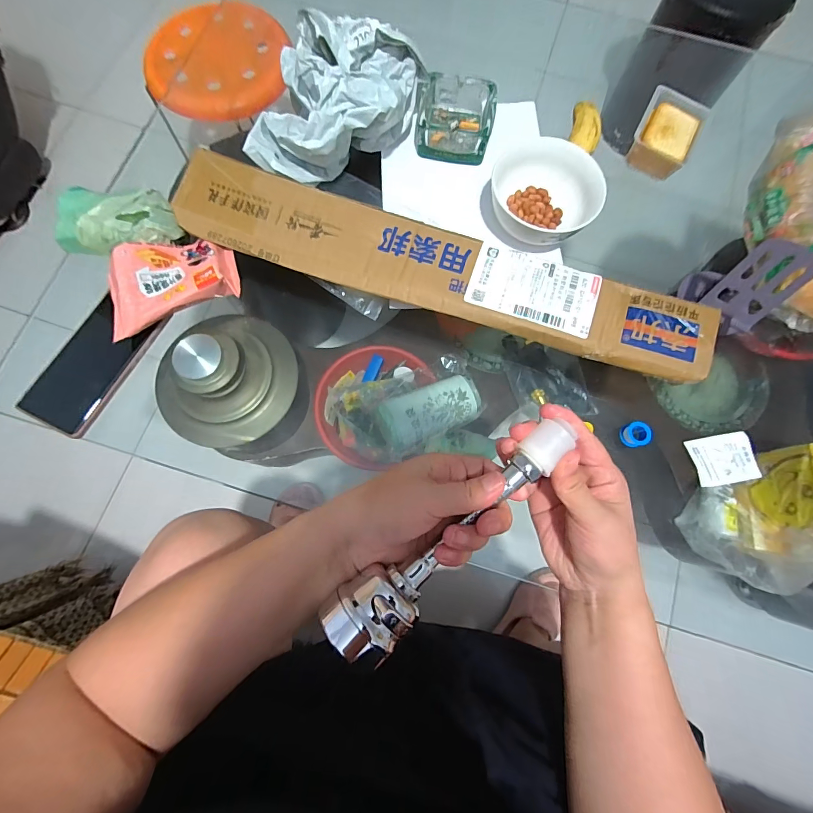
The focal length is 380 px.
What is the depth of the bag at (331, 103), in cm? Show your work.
Opposite edges: (374, 19), (305, 185)
Physical size ≈ 19.9 cm
Size in pixels = √((374 − 305)² + (185 − 19)²) = 180 px
Distance = focal length × physical size / size in pixels = 380 × 19.9 / 180 = 42.0 cm
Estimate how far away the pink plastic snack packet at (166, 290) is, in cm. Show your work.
Opposite edges: (109, 290), (241, 290)
Physical size ≈ 13.6 cm
Size in pixels = 241 − 109 = 132 px
Distance = focal length × physical size / size in pixels = 380 × 13.6 / 132 = 39.2 cm
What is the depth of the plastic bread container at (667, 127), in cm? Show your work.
Opposite edges: (685, 95), (647, 175)
Physical size ≈ 11.0 cm
Size in pixels = √((685 − 647)² + (175 − 95)²) = 89 px
Distance = focal length × physical size / size in pixels = 380 × 11.0 / 89 = 47.0 cm
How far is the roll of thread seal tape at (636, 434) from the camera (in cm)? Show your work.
Opposite edges: (619, 434), (653, 434)
Physical size ≈ 3.6 cm
Size in pixels = 653 − 619 = 34 px
Distance = focal length × physical size / size in pixels = 380 × 3.6 / 34 = 40.2 cm
